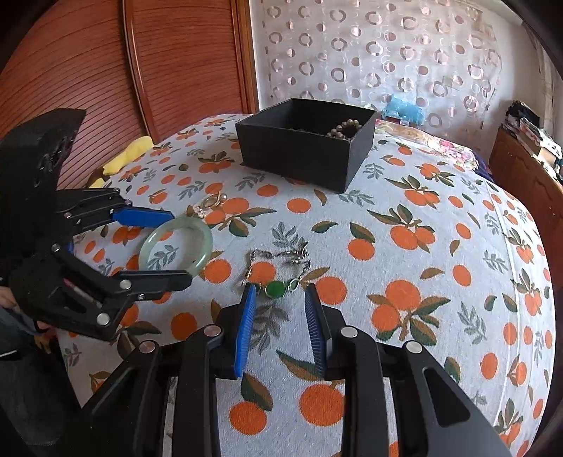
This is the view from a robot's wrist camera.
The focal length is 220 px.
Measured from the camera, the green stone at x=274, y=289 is 14.1 cm away.
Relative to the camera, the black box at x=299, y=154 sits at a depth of 19.9 cm.
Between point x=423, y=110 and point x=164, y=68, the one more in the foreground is point x=164, y=68.
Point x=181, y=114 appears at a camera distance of 85.6 cm.
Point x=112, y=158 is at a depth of 65.6 cm.
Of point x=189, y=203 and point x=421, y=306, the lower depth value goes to point x=421, y=306.
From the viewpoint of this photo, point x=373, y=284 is 13.8 cm away.
